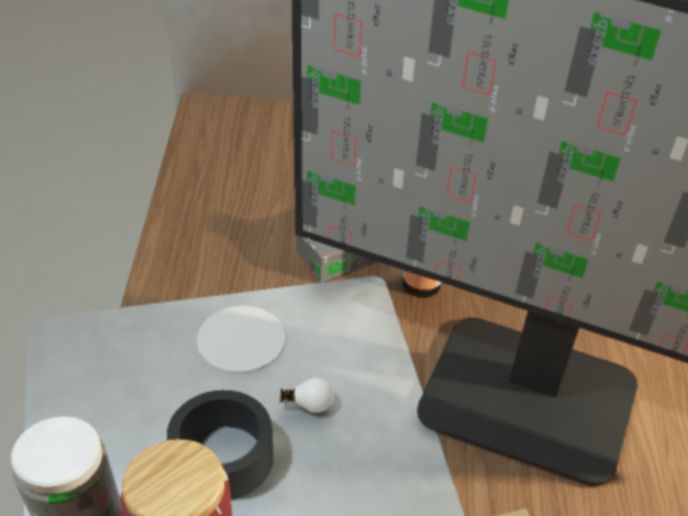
the coaster seen at <240, 339> depth from viewpoint: 102.4 centimetres
pixel <549, 352> depth (from camera): 92.7 centimetres
spatial distance pixel <355, 235> to the coaster seen at <240, 339>: 19.8 centimetres
pixel <2, 509> to pixel <473, 82> straight line: 152.5 centimetres
depth to pixel <473, 82>: 75.0 centimetres
larger camera distance pixel <2, 509> or pixel <534, 428>: Pixel <2, 509>
d_depth(pixel <40, 234>, pixel <594, 396>): 149.2 centimetres
